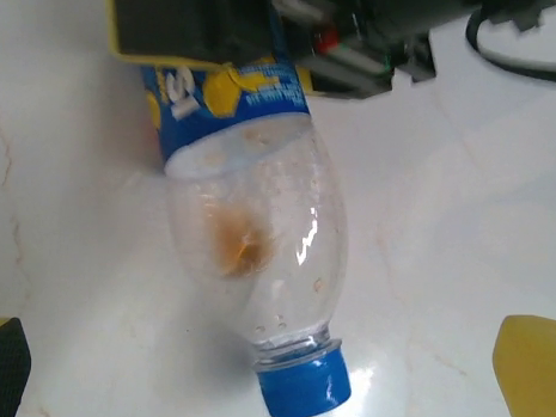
Which way should the gripper move sideways to get away from the cap at (305, 388), left or right?
Answer:
left
Hey, how would you shift the cap at (305, 388) so it ends up where the blue-capped bottle at (257, 239) is? Use the camera's left/right, up/down and forward/back. I need it in metres. Count left and down and forward as positive.
Answer:
(0.015, -0.048, -0.002)
